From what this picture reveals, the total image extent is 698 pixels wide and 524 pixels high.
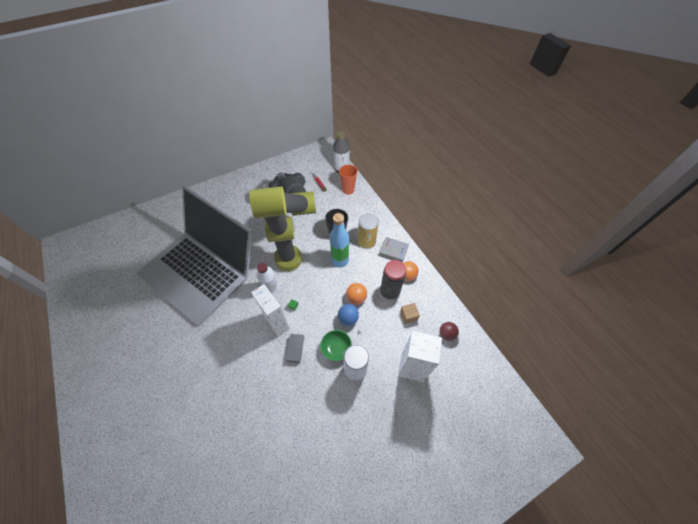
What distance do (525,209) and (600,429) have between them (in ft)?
4.146

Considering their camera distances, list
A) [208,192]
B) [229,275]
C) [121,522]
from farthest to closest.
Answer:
[208,192], [229,275], [121,522]

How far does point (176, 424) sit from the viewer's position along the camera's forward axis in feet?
2.928

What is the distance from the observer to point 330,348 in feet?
3.271

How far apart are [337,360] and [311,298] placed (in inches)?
8.87

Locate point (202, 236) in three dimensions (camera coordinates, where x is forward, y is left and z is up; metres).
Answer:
(1.144, 0.494, 0.087)

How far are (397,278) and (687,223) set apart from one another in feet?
7.521

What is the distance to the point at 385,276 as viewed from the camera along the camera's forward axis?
98.7 centimetres

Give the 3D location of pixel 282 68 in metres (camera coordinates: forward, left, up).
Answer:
(1.160, 0.229, 0.663)

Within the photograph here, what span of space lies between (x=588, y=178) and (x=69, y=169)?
2.815 m

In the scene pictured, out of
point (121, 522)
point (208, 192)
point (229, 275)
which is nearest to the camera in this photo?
point (121, 522)

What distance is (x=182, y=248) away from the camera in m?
1.169

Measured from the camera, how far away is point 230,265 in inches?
44.25

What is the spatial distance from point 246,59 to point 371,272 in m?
0.794

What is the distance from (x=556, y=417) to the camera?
1.524m

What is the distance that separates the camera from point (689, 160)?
1.203 metres

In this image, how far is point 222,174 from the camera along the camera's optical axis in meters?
1.367

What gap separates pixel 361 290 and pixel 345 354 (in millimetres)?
227

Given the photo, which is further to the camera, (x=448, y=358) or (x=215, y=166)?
(x=215, y=166)

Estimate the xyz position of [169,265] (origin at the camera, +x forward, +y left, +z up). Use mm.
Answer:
(1133, 600, -10)

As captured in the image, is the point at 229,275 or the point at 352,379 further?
the point at 229,275

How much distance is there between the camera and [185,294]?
107.7 centimetres

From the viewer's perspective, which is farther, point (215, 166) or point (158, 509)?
point (215, 166)
